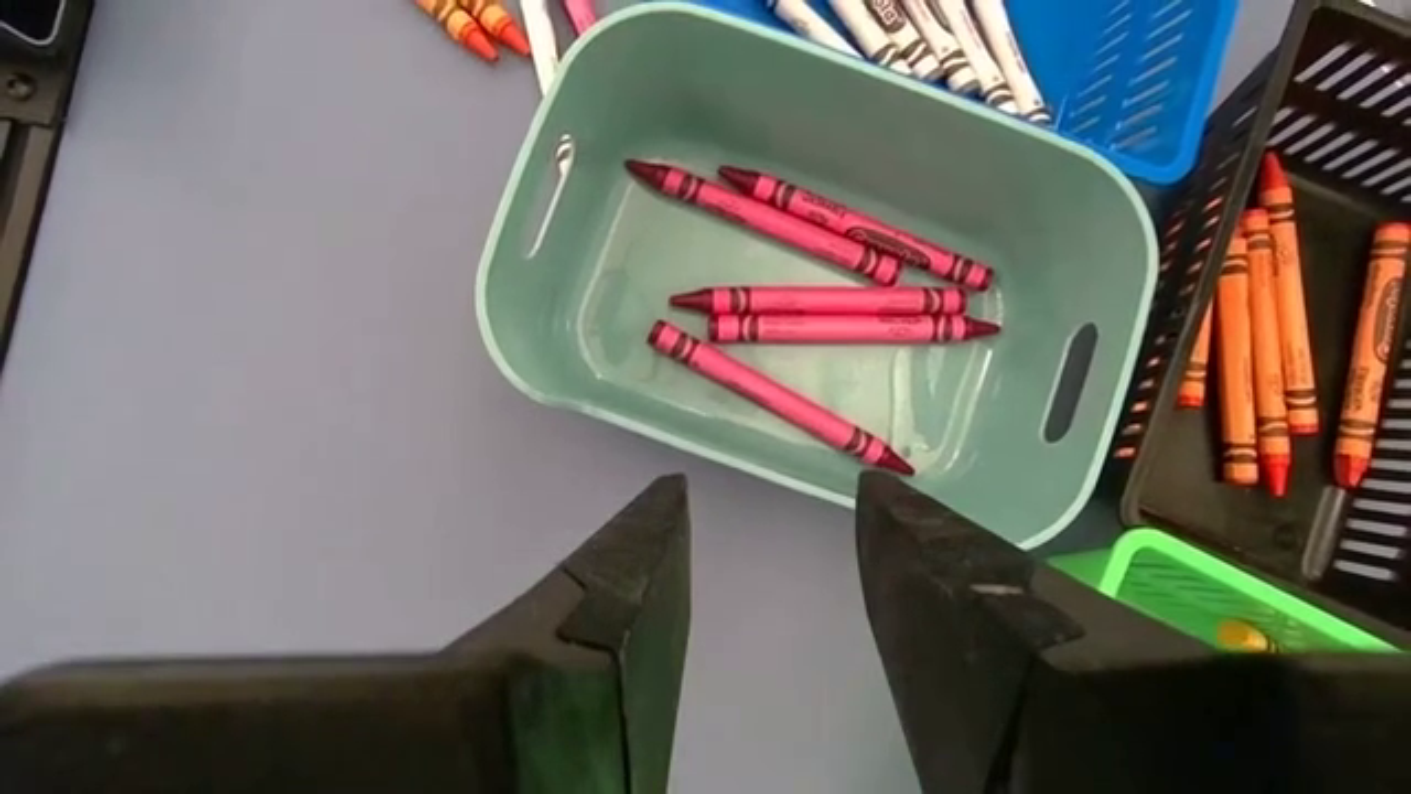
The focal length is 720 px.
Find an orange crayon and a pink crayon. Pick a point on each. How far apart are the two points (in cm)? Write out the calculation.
Orange crayon: pixel (1275, 195), depth ≈ 22.9 cm
Pink crayon: pixel (752, 384), depth ≈ 21.8 cm
Offset across the image ≈ 17.9 cm
Depth offset = 22.9 − 21.8 = 1.1 cm
Straight-line distance = √(offset across the image² + depth offset²) = √(17.9² + 1.1²) = 17.9 cm
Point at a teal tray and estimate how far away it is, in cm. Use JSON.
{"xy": [993, 409], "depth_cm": 22.1}
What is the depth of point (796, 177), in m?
0.227
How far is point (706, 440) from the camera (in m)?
0.203
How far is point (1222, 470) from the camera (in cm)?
23.0
